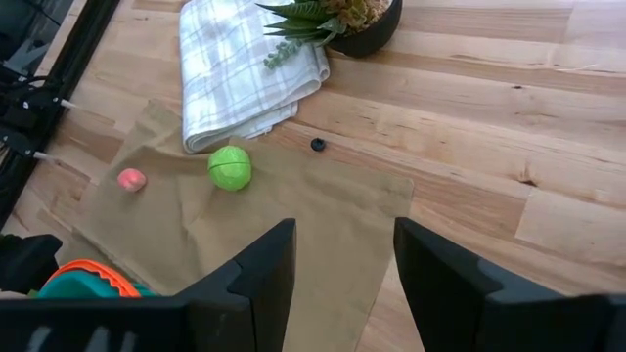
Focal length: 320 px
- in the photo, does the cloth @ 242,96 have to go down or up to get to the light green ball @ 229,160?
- Down
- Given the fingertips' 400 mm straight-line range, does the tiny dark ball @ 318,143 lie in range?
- Yes
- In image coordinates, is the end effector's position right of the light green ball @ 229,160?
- Yes
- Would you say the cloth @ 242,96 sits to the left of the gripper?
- Yes
